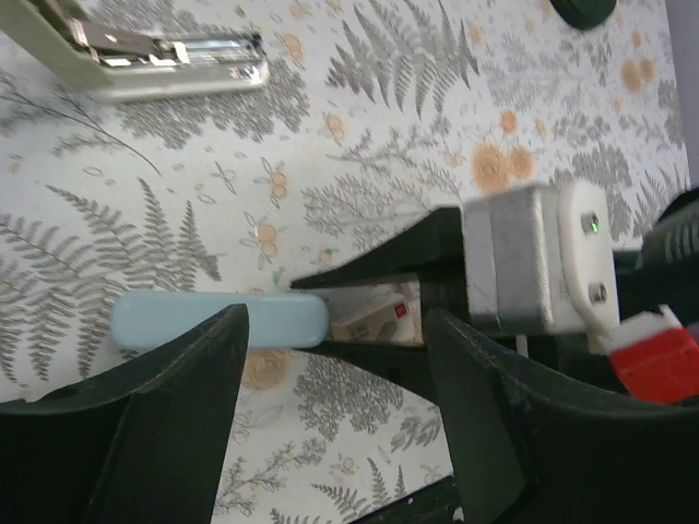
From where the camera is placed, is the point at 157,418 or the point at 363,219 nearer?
the point at 157,418

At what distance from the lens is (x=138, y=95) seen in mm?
230

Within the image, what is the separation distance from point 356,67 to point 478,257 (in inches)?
9.22

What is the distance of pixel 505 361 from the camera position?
0.308ft

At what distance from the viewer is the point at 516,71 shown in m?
0.396

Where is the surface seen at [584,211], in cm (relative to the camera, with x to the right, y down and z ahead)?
(6.7, -1.5, 11.6)

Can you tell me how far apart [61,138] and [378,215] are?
0.645 feet

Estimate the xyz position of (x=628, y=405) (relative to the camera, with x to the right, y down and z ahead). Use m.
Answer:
(0.045, 0.022, 0.067)

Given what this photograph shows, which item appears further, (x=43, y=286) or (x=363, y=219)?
(x=363, y=219)

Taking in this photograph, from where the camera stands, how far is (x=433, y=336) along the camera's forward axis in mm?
142

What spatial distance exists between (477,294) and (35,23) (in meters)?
0.178

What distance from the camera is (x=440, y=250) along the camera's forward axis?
0.569ft

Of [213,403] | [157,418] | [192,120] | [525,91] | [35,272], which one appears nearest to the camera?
[157,418]

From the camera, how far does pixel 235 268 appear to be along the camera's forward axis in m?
0.258

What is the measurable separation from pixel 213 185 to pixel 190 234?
3.3 centimetres

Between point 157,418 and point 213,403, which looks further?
point 213,403

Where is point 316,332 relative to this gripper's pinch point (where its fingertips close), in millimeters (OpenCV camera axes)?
(-11, 16, 72)

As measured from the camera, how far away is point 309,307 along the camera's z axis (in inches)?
8.70

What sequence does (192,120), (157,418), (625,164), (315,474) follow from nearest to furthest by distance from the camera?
(157,418) < (192,120) < (315,474) < (625,164)

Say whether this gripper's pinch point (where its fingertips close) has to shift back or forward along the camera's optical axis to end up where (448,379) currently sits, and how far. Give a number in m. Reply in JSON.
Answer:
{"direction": "back", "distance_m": 0.027}

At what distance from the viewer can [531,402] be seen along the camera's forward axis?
2.80 inches

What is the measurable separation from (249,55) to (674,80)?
58.1 cm

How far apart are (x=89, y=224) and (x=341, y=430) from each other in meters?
0.196

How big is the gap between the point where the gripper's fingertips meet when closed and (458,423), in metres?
0.054

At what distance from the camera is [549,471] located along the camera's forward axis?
0.065 m

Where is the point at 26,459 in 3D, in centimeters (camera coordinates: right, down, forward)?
(-3.8, 2.3, 5.1)

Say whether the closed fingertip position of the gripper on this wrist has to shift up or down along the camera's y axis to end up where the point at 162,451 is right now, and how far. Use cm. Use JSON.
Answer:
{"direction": "down", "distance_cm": 1.7}
